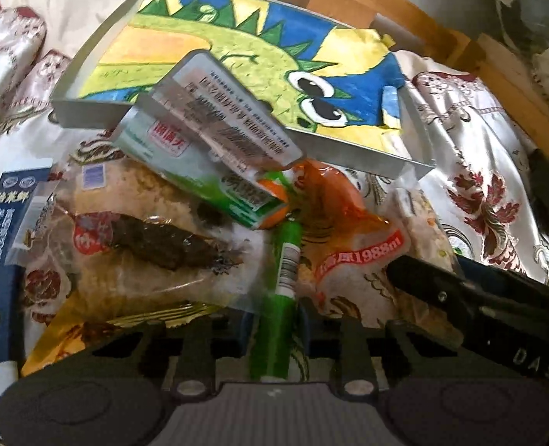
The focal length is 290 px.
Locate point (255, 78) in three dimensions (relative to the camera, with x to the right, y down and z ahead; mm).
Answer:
(-20, -148, 266)

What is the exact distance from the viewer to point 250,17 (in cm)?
30.6

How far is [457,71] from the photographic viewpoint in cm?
36.0

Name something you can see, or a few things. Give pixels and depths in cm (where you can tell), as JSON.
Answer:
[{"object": "clear rice-cake pack", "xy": [138, 245]}, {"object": "orange pack", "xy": [351, 245], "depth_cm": 15.4}, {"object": "silver-green pack", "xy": [216, 122], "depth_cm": 15.1}, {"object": "green snack stick", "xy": [285, 276], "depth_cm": 15.8}, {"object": "grey tray", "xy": [351, 149], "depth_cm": 22.1}]

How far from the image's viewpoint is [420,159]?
0.864ft

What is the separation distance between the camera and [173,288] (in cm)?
12.9

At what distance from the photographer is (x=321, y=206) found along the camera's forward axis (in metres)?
0.18

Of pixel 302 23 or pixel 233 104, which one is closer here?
pixel 233 104

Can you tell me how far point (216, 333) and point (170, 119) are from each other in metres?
0.10

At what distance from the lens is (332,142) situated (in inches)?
8.41

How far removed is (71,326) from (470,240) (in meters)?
0.31

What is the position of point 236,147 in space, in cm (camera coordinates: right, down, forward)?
(-2.2, -4.5, 16.5)

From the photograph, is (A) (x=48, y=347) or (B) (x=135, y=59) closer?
(A) (x=48, y=347)

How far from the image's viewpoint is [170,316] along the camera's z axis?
0.13 meters

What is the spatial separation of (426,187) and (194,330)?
0.27 m

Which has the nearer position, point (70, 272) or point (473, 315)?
point (473, 315)

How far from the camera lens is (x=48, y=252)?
4.85 inches

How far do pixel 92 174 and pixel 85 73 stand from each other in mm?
142
